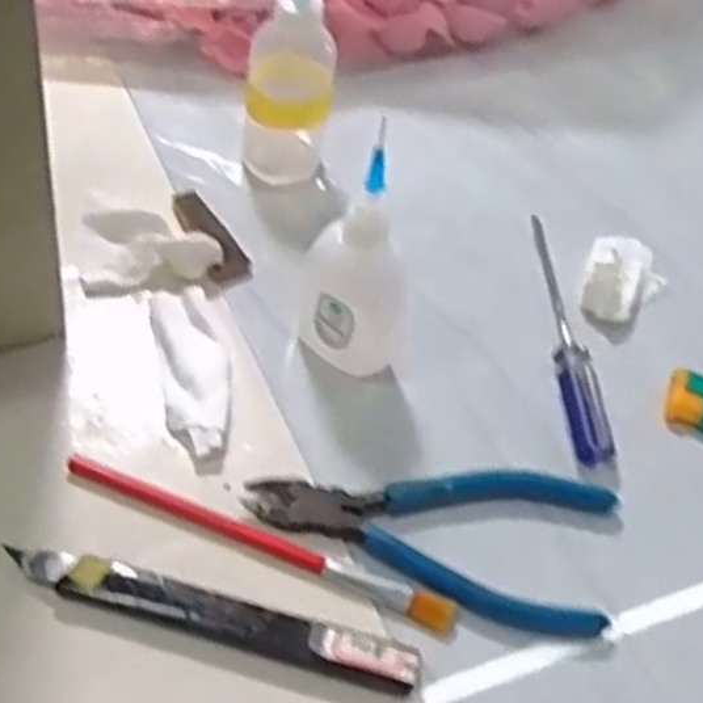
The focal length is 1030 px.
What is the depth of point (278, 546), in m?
0.36
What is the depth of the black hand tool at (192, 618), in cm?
34.5
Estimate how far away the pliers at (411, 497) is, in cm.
36.8
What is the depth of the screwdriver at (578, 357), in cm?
42.6
